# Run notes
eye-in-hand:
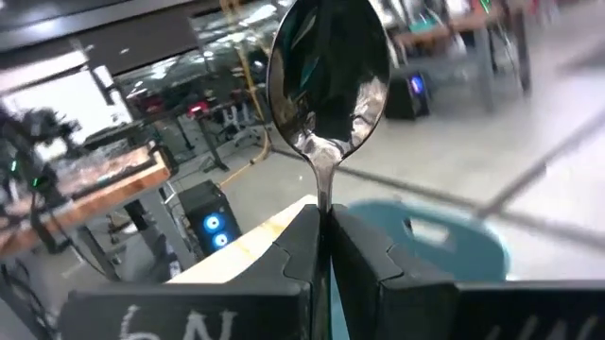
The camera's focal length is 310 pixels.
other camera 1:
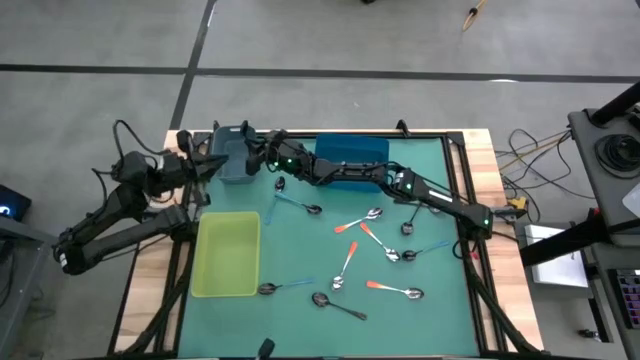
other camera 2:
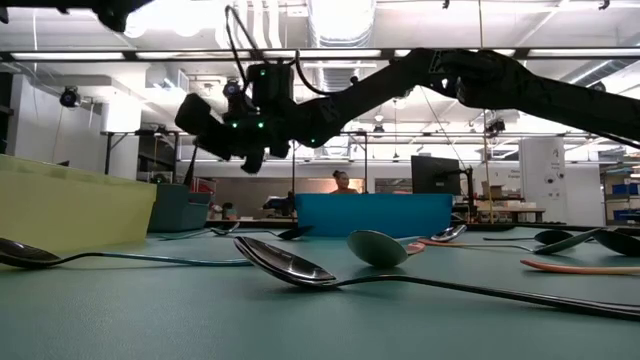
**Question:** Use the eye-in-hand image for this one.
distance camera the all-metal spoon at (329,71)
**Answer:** It's roughly 0.10 m from the lens.

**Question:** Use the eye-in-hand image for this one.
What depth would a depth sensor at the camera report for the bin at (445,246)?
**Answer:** The bin at (445,246) sits about 0.23 m away.

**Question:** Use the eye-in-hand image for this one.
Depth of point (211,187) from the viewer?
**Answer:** 1.85 m or so.

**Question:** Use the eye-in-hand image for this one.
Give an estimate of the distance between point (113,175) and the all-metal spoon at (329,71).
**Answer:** I'd say 1.39 m.

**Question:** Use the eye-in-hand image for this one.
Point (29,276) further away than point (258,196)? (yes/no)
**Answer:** No

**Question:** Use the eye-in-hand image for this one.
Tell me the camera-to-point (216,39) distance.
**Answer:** Depth: 4.33 m.

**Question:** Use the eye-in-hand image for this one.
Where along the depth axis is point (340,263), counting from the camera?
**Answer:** 0.09 m from the camera.

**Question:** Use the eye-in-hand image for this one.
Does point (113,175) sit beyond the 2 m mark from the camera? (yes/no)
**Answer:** No

